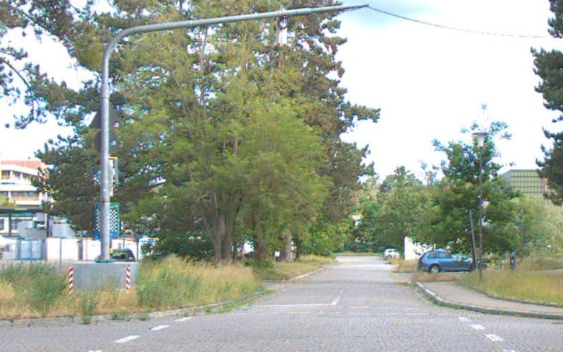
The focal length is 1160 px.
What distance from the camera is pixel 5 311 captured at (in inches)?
983

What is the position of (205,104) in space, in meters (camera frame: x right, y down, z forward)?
(-3.83, -3.44, 60.10)

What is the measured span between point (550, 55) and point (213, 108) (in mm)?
19456

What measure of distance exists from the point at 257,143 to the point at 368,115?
47.3 feet

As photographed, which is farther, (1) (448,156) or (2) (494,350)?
(1) (448,156)

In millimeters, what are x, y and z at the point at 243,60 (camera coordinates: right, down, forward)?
(-1822, -5309, 57680)

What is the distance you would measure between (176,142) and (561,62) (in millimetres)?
20315

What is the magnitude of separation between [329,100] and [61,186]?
54.1 feet

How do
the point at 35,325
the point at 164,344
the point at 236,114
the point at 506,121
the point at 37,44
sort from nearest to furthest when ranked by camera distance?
1. the point at 164,344
2. the point at 35,325
3. the point at 37,44
4. the point at 506,121
5. the point at 236,114

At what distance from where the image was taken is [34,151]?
64.3m

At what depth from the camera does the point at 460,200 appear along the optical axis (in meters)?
54.0

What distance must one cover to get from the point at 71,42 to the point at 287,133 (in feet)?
81.2

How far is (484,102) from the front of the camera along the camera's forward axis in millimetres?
55170

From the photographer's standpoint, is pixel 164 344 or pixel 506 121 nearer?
pixel 164 344

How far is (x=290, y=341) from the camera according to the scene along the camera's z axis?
736 inches

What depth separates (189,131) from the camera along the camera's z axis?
60807mm

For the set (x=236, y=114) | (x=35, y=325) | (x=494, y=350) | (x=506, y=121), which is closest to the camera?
(x=494, y=350)

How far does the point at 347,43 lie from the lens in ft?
240

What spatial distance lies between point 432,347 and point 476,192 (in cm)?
3576

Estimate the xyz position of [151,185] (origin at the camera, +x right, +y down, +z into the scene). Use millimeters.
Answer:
(-7035, 508, 64742)

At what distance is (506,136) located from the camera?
5409 centimetres

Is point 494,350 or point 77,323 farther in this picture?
point 77,323

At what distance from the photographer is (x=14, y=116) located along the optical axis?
35161 millimetres
